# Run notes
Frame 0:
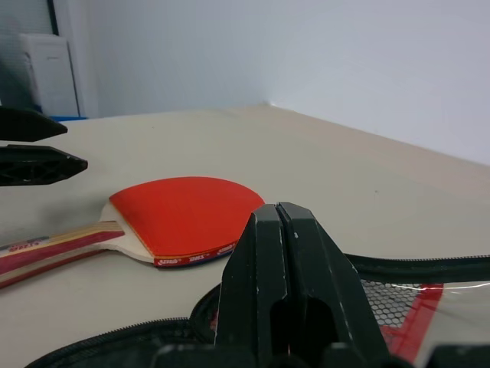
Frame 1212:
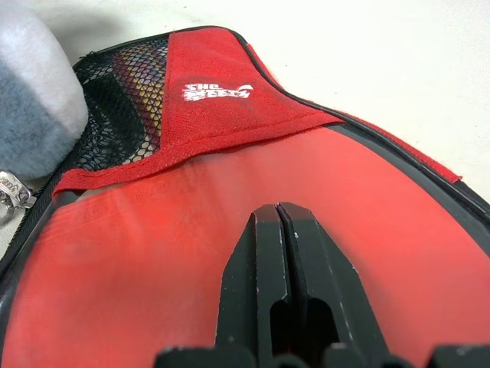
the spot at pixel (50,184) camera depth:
12.0 cm
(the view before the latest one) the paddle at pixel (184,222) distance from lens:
28.2 cm
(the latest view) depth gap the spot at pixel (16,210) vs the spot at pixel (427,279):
3.5 cm
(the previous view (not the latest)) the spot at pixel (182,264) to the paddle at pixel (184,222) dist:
4.8 cm
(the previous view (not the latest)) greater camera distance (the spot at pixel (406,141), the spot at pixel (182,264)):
the spot at pixel (406,141)
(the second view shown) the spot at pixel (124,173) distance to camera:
12.4 cm
